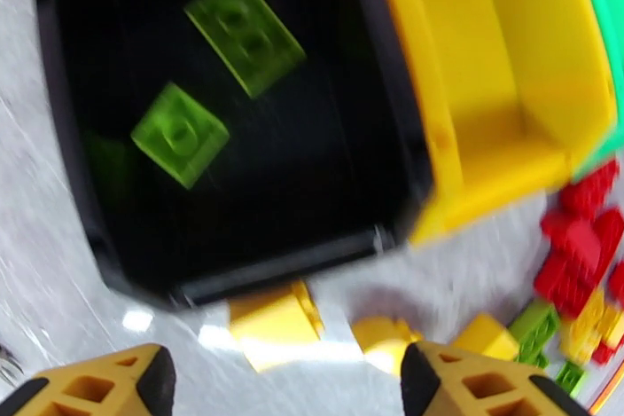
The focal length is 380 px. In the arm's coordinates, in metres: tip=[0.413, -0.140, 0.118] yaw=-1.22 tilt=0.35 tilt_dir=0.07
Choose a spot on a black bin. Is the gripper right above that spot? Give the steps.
Black bin: pixel (336, 167)
Going straight down, the gripper lands at: (278, 270)
Offset right in the image ≈ 0.034 m
Offset up in the image ≈ 0.040 m
Image right, in the arm's axes = (cos(yaw), sin(yaw)) = (cos(-1.22), sin(-1.22)) = (0.344, -0.939)
Image up, in the arm's axes = (-sin(yaw), cos(yaw)) = (0.939, 0.344)
Move = offset right × image right + offset up × image up = 0.034 × (0.344, -0.939) + 0.040 × (0.939, 0.344) = (0.049, -0.018) m
New position = tip + move = (0.413, -0.140) + (0.049, -0.018) = (0.462, -0.158) m
Length of the move = √(0.049² + (-0.018)²) = 0.052 m
Lined up (within 0.02 m)? 0.052 ≥ 0.02, so no
